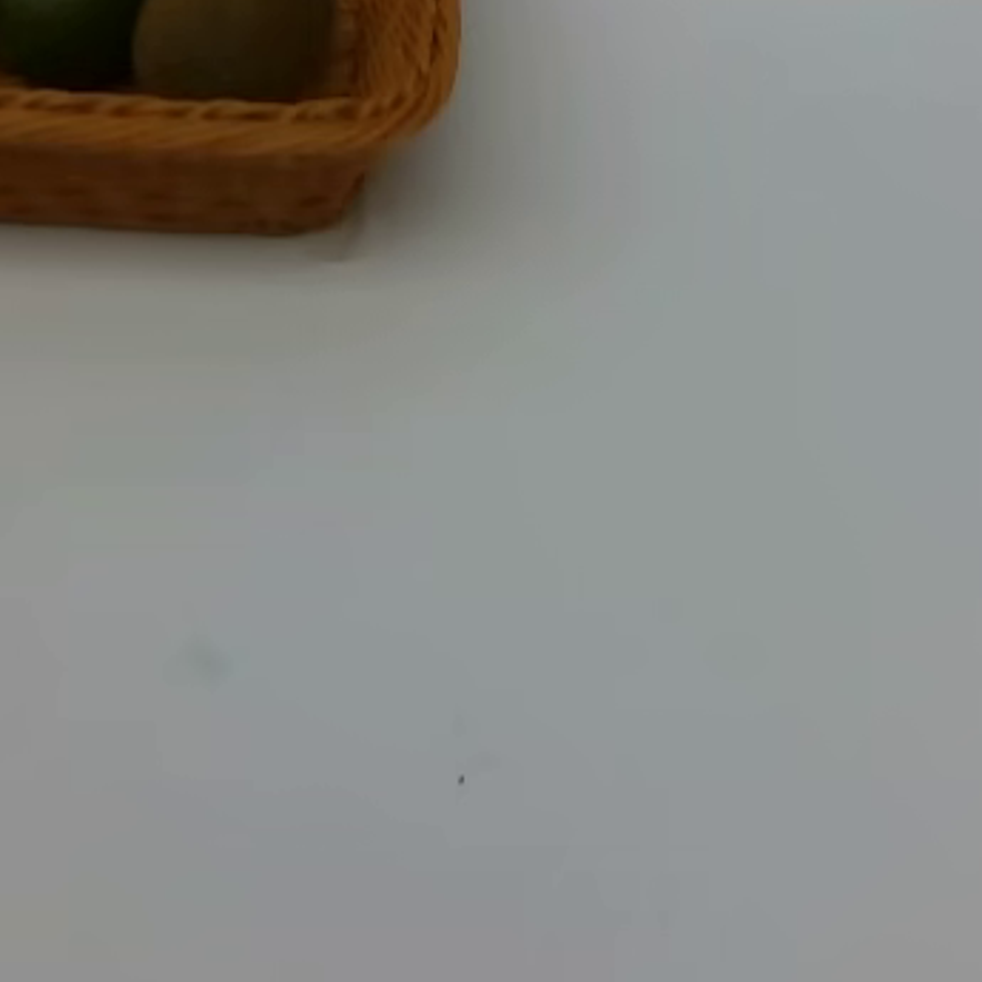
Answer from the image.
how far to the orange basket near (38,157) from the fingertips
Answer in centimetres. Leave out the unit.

41.6

